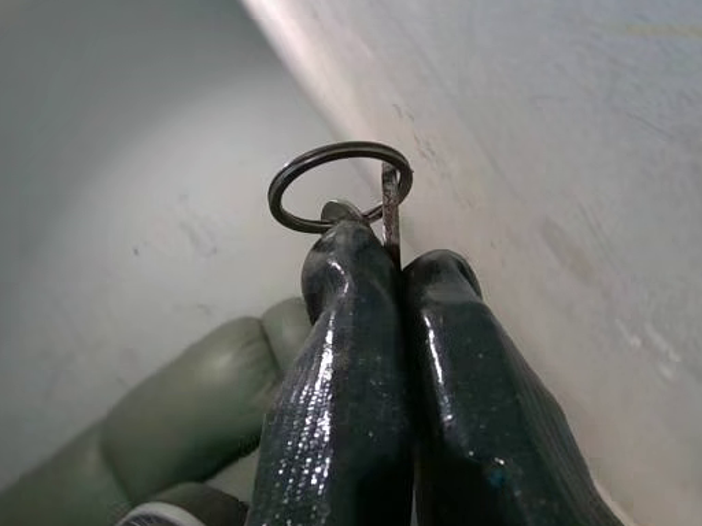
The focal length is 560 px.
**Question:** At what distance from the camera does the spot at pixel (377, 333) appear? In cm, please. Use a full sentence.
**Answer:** The distance between the lens and the spot at pixel (377, 333) is 7.0 centimetres.

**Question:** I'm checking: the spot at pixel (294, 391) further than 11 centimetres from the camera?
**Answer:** No

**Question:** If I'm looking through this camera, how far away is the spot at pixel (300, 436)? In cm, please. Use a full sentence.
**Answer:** Measured from the camera, the spot at pixel (300, 436) is 5.8 centimetres away.

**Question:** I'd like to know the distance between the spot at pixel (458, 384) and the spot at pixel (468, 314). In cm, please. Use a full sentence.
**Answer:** The distance separating the spot at pixel (458, 384) and the spot at pixel (468, 314) is roughly 1.2 centimetres.

